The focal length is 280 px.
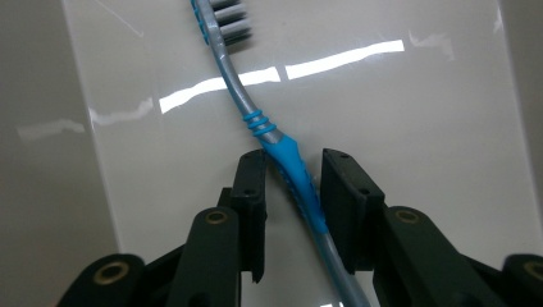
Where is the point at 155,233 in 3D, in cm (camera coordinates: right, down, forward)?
(-4.8, 3.3, 11.6)

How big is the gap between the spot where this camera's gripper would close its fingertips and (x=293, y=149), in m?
0.024

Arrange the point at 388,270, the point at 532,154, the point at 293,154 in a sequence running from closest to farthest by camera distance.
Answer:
1. the point at 388,270
2. the point at 293,154
3. the point at 532,154

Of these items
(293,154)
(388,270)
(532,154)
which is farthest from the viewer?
(532,154)

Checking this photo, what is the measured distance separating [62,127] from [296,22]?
98 millimetres

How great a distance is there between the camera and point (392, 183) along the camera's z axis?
0.115 meters

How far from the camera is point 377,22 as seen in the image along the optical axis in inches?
4.44

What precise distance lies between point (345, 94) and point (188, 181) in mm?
74

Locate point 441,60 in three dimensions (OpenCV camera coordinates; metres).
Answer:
(0.070, -0.038, 0.113)

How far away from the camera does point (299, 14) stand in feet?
0.369

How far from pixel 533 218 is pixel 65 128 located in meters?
0.190

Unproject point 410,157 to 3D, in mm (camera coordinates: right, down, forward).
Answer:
(58, 2, 115)

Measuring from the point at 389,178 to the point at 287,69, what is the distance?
0.062m

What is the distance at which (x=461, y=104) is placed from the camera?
0.374 ft

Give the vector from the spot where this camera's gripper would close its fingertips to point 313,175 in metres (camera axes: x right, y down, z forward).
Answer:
(0.008, 0.002, 0.002)

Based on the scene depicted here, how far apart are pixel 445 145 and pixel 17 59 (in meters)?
0.158

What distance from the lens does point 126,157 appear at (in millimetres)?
115

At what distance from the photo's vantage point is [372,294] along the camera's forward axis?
0.343 ft

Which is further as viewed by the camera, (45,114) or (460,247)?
(460,247)

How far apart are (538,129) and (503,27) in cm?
4.3

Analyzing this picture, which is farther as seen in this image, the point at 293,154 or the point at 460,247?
the point at 460,247

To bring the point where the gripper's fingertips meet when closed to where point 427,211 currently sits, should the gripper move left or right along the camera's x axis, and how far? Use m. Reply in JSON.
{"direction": "right", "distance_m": 0.056}

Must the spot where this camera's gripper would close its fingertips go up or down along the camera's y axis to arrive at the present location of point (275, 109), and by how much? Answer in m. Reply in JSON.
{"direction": "up", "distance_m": 0.026}

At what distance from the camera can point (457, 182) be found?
115mm

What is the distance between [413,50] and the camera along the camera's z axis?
0.372 feet

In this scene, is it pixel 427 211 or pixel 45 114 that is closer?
pixel 45 114

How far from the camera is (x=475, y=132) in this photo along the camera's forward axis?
0.114 m
